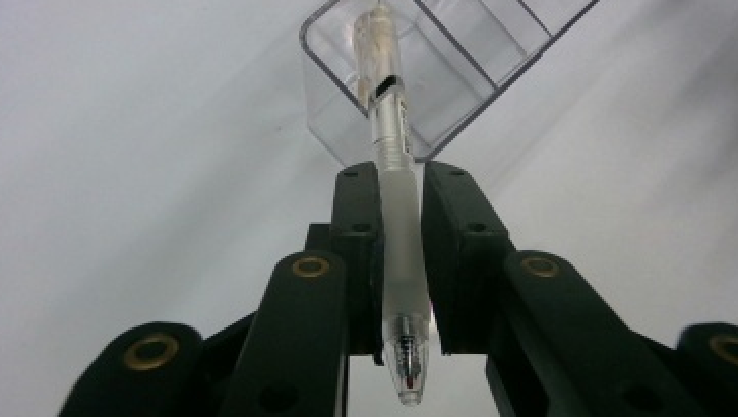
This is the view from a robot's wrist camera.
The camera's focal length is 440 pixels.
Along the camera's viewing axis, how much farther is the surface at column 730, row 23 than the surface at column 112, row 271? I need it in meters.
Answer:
0.052 m
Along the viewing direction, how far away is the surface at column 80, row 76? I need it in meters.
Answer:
0.237 m
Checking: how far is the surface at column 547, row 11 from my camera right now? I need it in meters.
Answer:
0.271 m
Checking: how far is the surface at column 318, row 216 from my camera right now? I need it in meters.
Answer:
0.245 m
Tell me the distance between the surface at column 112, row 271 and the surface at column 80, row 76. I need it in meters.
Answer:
0.107 m
